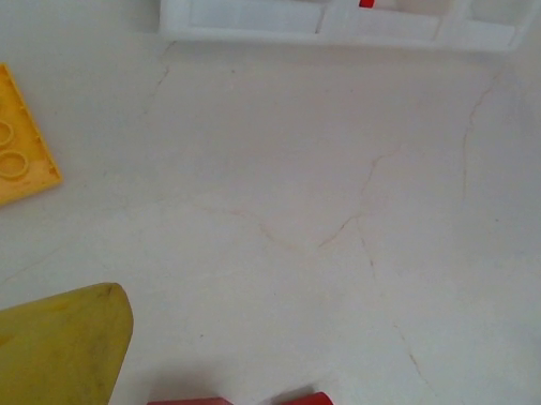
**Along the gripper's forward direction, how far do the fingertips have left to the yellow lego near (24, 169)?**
4.0 inches along the approach axis.

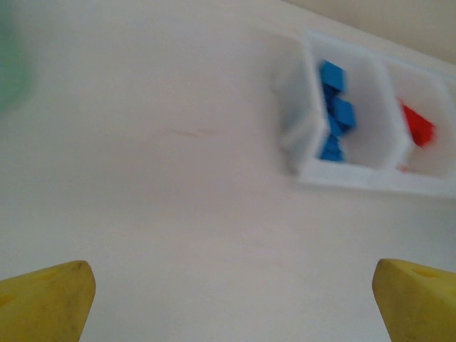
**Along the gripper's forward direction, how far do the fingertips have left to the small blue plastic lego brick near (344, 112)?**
11.8 inches along the approach axis.

